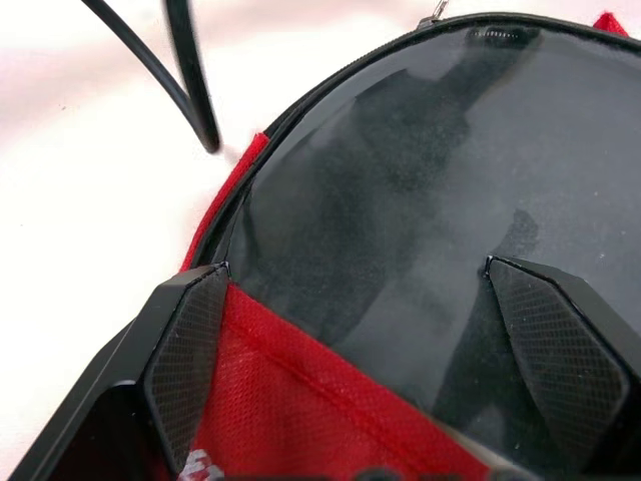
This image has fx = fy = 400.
Q: Can you tell if the surface at (239, 222) is more than 7.1 cm away from the camera?
A: yes
Q: How far is the surface at (265, 271) from where the picture was taken? No need to be exact.
A: roughly 10 cm
Q: Say which is more distant from the camera: the surface at (387, 56) or the surface at (217, 290).
A: the surface at (387, 56)
Q: I need to know: is the surface at (301, 396) nearer the camera than the surface at (247, 190) is?
A: yes
